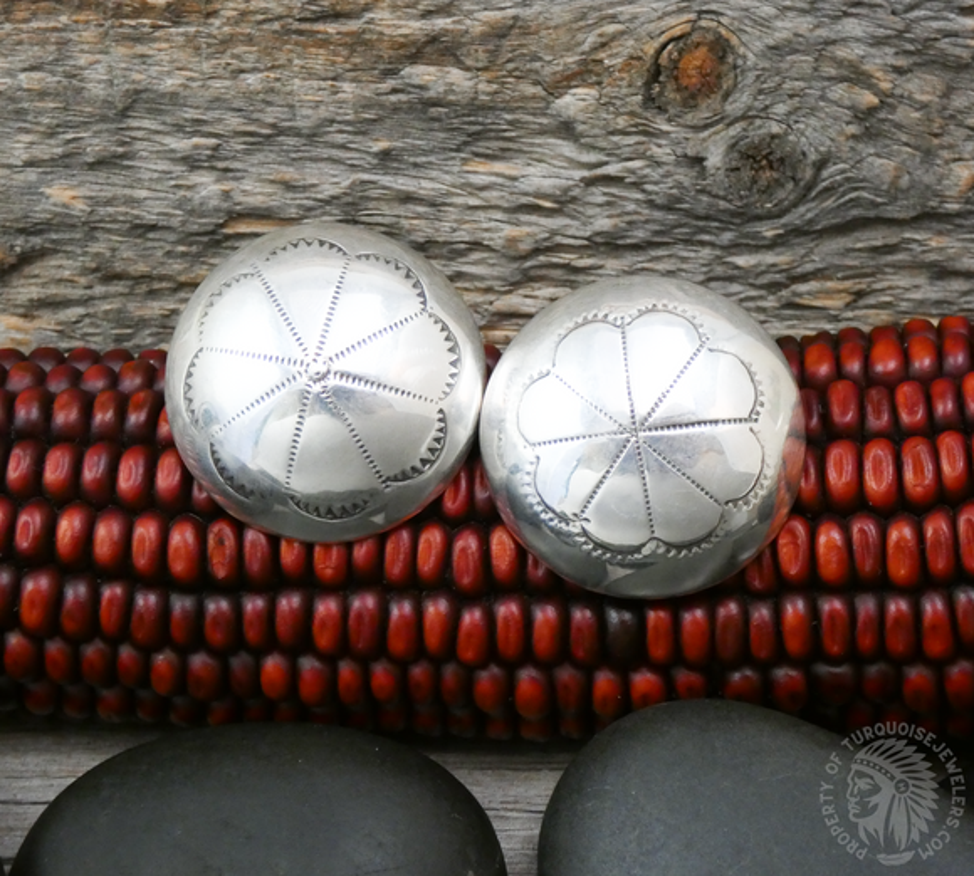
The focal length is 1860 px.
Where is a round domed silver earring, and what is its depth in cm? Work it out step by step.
Pixel: (642, 437)
Edge pixels: (494, 376), (793, 500)
Size in the image = sqrt((793 - 494)**2 + (500 - 376)**2) = 324 px
Actual size ~ 3.0 cm
Distance from the camera = focal length * actual size / size in the image = 1860 * 3.0 / 324 = 17.2 cm
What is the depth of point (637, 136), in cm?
20.2
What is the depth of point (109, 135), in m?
0.203
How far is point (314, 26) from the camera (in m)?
0.196
